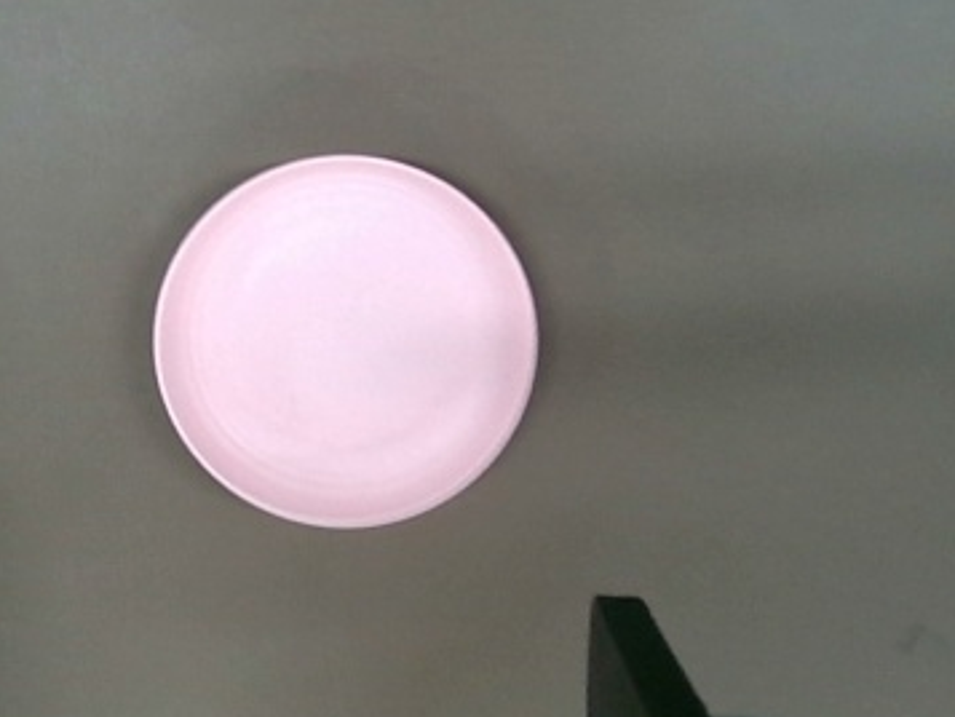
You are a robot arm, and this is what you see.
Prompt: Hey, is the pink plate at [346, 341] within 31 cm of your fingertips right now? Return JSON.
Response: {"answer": false}

